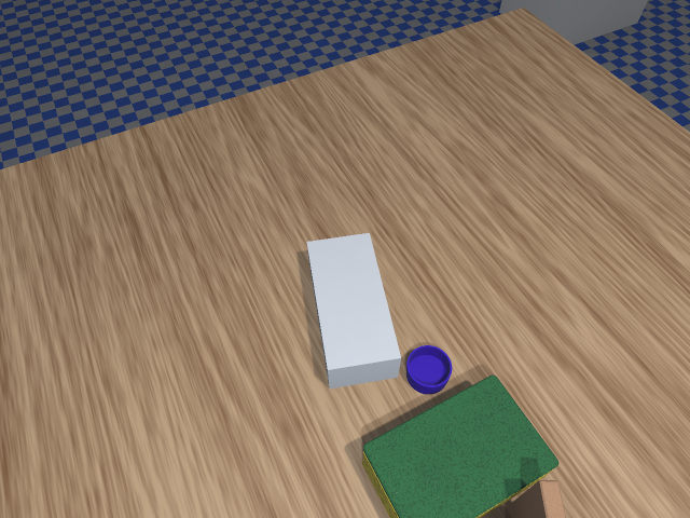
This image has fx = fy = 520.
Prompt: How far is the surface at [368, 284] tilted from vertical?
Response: 90 deg

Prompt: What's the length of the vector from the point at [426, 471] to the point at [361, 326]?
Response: 4 inches

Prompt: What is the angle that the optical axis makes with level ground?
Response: 54 deg

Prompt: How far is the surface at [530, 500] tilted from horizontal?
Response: 90 deg

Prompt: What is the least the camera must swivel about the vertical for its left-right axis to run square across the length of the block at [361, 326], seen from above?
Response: 9 deg

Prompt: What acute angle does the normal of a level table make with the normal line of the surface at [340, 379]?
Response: 90 deg

